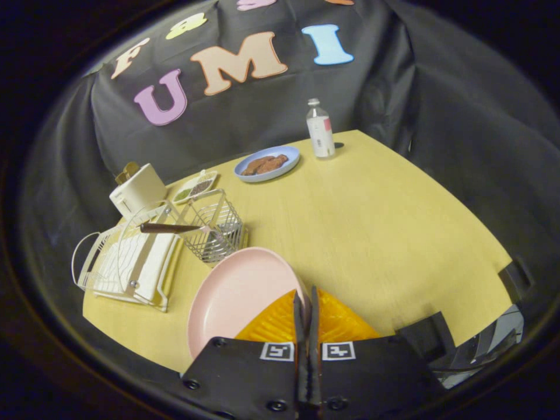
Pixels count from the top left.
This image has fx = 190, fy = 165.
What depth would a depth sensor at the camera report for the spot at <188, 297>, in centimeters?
29.7 cm

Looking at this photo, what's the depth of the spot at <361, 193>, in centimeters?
39.6 cm

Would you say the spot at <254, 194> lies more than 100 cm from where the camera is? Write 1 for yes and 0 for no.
0

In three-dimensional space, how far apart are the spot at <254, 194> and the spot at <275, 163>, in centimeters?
15.5 cm

